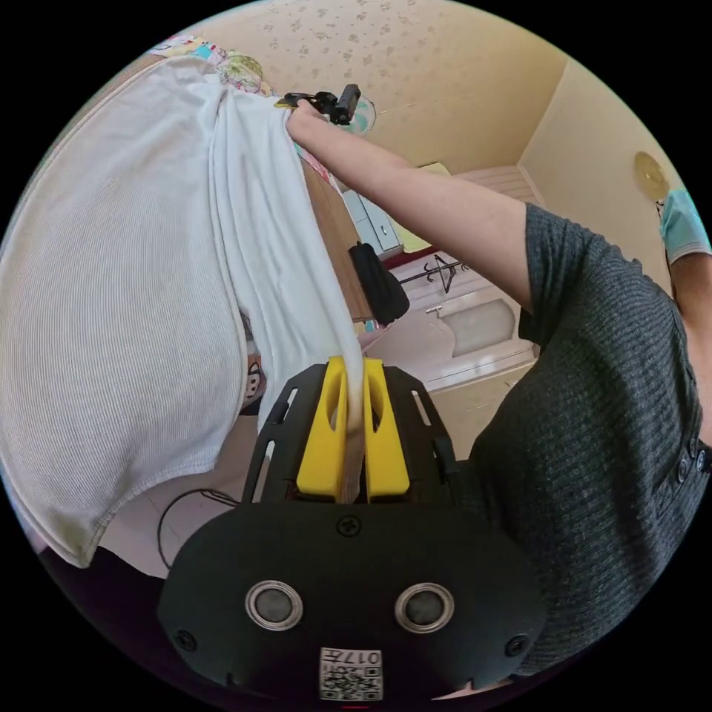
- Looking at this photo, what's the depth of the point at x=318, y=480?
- Looks like 6.3 centimetres.
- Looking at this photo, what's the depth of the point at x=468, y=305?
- Looks like 240.4 centimetres.
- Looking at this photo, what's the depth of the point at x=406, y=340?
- Looks like 274.4 centimetres.
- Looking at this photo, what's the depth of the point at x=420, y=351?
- Looks like 273.3 centimetres.
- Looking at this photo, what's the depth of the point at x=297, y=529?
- Looks like 4.4 centimetres.
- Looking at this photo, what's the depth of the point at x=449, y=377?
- Looks like 269.8 centimetres.
